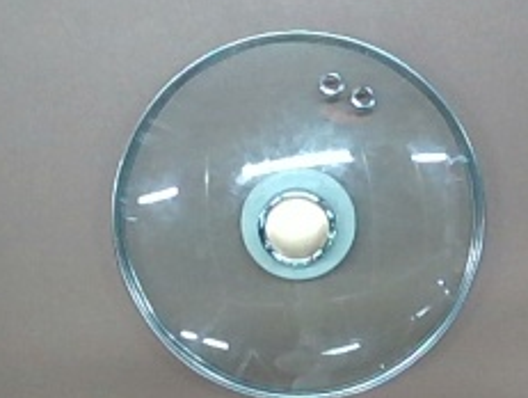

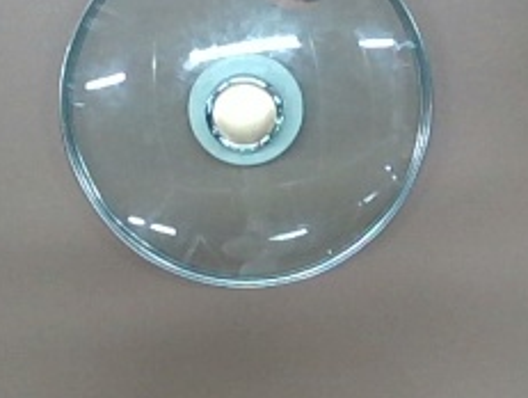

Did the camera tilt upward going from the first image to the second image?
no
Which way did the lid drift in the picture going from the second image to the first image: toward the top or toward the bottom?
toward the bottom
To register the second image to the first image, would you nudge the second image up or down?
down
